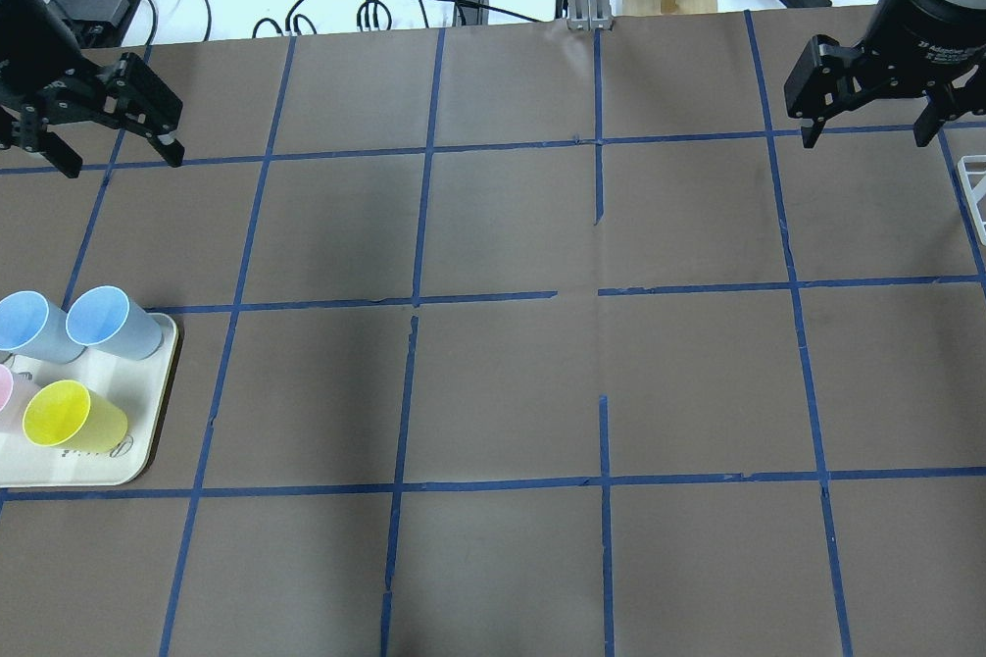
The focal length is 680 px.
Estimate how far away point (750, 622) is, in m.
0.716
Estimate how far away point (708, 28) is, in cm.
105.3
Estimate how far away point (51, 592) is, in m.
0.771
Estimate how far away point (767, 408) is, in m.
0.809
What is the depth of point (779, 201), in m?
0.927
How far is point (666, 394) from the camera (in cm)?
82.3
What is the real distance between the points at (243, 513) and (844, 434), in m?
0.703
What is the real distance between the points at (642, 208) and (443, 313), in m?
0.302
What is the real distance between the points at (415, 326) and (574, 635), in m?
0.412
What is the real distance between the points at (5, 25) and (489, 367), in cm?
54.5
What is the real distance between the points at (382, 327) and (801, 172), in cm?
59.9
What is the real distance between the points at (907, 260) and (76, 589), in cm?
105.8
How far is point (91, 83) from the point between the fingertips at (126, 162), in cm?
10.4
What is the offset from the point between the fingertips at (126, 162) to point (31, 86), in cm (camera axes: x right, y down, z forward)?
1.5, -2.7, -12.1
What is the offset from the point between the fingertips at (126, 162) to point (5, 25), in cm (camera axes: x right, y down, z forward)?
2.3, -5.8, -15.2
